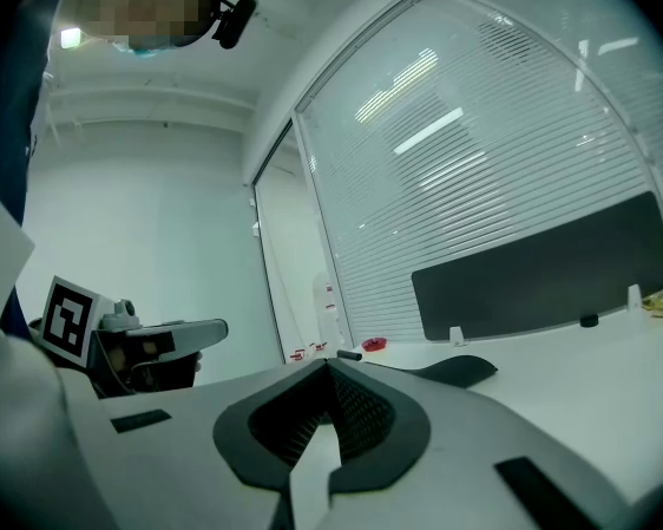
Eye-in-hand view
Query: As seen in the photo, which lies farther from the camera: the spot at pixel (283, 246) or the spot at pixel (230, 339)? Tell me briefly.
Result: The spot at pixel (283, 246), I'd say.
Query: For the spot at pixel (309, 307) and the spot at pixel (362, 202), how much farther from the camera is the first? Tell me briefly.
Result: Just about 1.34 meters.
Query: Measure how far the spot at pixel (320, 339) and the spot at pixel (283, 246) are from each other. Tell me briefly.
Result: The distance is about 1.21 meters.
Query: Which is farther away in this picture, the spot at pixel (426, 360) or the spot at pixel (320, 339)? Tell me briefly.
Result: I think the spot at pixel (320, 339).
Query: Along the viewing direction, how far away is the spot at pixel (316, 294)? Tell me briefly.
Result: Maybe 2.19 meters.
